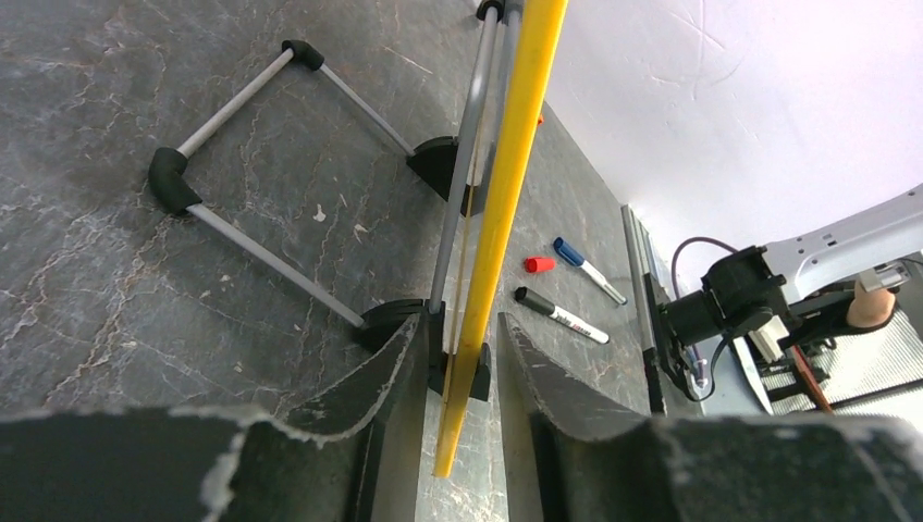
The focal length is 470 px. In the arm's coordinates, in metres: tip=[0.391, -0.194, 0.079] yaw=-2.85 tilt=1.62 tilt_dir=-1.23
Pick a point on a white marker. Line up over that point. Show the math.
White marker: pixel (527, 298)
Spot straight below the gripper: (333, 399)
Error right in the image ≈ 0.137 m
Error up in the image ≈ 0.132 m
Image right, in the arm's axes = (cos(yaw), sin(yaw)) = (cos(-2.85), sin(-2.85)) = (-0.958, -0.287)
Image up, in the arm's axes = (-sin(yaw), cos(yaw)) = (0.287, -0.958)
Move = error right · image right + error up · image up = 0.137 · (-0.958, -0.287) + 0.132 · (0.287, -0.958) = (-0.093, -0.166) m
Goal = tip + move = (0.391, -0.194) + (-0.093, -0.166) = (0.298, -0.360) m
Length of the move = √((-0.093)² + (-0.166)²) = 0.190 m
Already lined up (within 0.02 m)? 0.190 ≥ 0.02, so no
